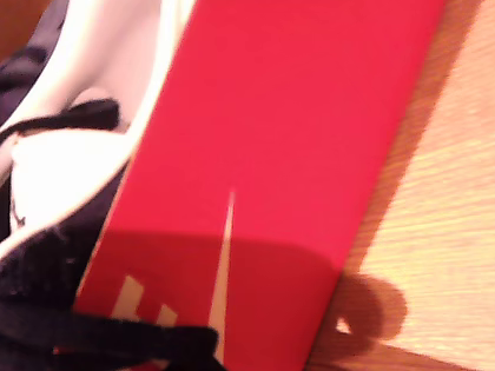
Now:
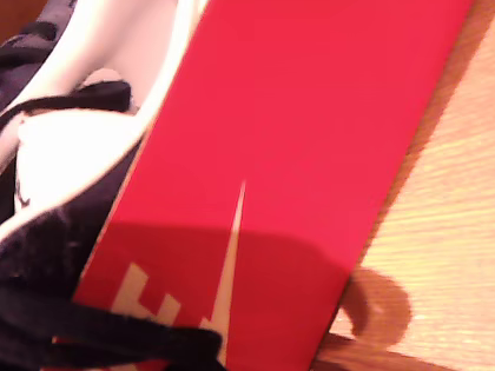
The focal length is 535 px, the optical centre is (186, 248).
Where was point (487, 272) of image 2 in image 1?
[457, 280]
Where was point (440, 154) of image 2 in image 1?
[412, 167]
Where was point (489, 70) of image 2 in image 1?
[456, 84]
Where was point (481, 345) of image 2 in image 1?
[453, 350]
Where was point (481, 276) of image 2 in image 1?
[452, 283]
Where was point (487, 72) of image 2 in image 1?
[454, 87]
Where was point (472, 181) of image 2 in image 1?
[441, 192]
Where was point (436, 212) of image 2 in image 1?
[409, 222]
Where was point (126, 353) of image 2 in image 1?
moved
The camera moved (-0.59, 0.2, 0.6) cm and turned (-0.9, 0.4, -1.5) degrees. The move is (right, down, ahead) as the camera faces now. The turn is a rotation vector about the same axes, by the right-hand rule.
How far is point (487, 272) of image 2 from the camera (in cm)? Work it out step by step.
In image 1: (457, 280)
Lens distortion: small
Without the rotation = (457, 280) rotated by (0.9, -0.4, 1.5) degrees = (451, 278)
Disparity in x = 451 − 487 = -36 px
Pixels from centre = 451 − 186 = 265 px
Depth = (focal length × move right − pixels from centre × move ahead) ÷ disparity = (535 × (-0.59) − 265 × 0.6) ÷ (-36) = (-315.65 − 159) ÷ (-36) = -474.65 ÷ (-36) = 13.2 cm
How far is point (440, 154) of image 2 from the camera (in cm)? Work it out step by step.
In image 1: (412, 167)
Lens distortion: small
Without the rotation = (412, 167) rotated by (0.9, -0.4, 1.5) degrees = (410, 165)
Disparity in x = 410 − 440 = -30 px
Pixels from centre = 410 − 186 = 224 px
Depth = (focal length × move right − pixels from centre × move ahead) ÷ disparity = (535 × (-0.59) − 224 × 0.6) ÷ (-30) = (-315.65 − 134.4) ÷ (-30) = -450.05 ÷ (-30) = 15.0 cm
